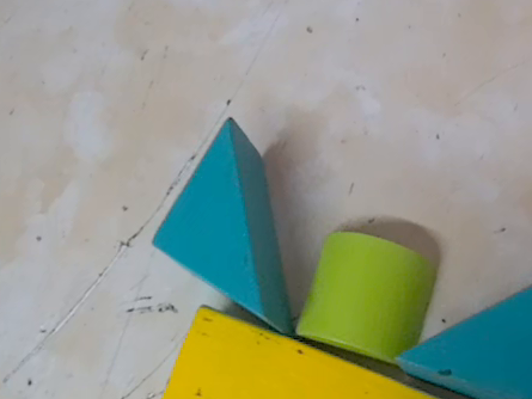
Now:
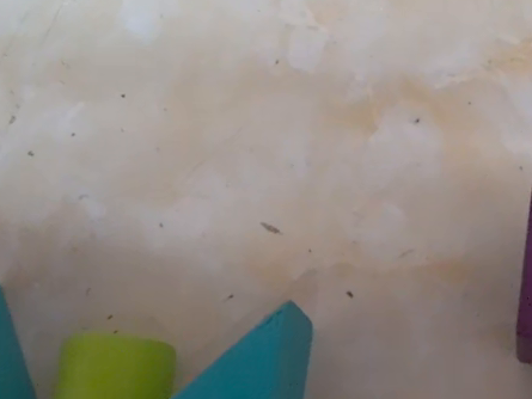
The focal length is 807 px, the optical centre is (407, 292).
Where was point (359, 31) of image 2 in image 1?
out of view
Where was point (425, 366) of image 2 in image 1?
out of view
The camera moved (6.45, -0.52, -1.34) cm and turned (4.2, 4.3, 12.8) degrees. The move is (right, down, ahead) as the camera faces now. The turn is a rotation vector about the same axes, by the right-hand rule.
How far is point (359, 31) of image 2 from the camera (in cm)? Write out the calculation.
In image 1: out of view, so can't triangulate
Depth by eye ≈ 27.9 cm
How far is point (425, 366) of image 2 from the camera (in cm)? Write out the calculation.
In image 1: out of view, so can't triangulate
Depth by eye ≈ 24.3 cm
